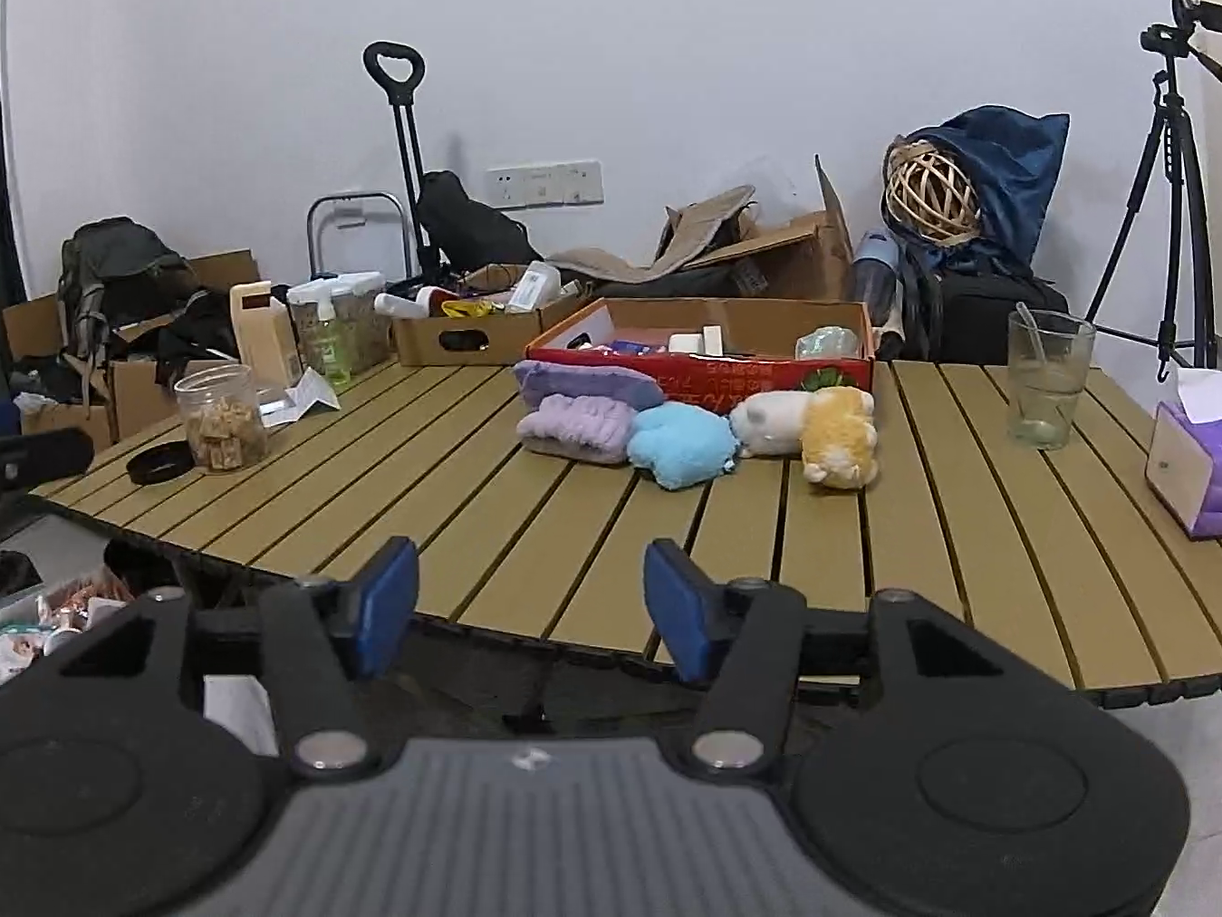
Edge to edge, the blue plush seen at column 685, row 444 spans 8 cm.
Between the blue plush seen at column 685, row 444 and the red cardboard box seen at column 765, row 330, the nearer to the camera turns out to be the blue plush.
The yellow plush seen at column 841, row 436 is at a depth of 45 cm.
